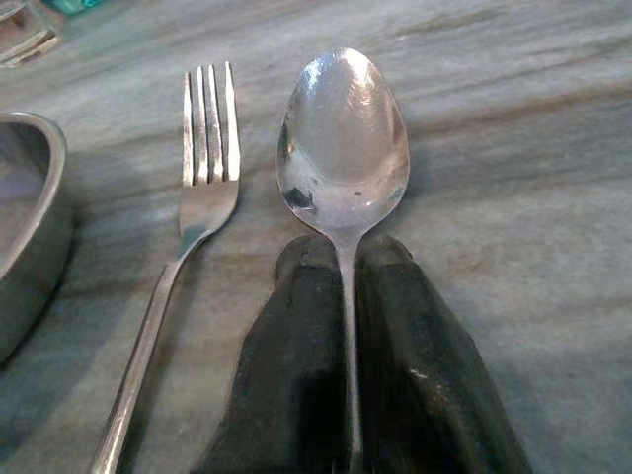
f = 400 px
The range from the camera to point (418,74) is fourteen centimetres.
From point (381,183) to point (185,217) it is six centimetres.
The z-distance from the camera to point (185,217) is thirteen centimetres.
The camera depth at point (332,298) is seven centimetres.
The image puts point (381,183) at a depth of twelve centimetres.
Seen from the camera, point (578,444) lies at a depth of seven centimetres.
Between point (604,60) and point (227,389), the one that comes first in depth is point (227,389).
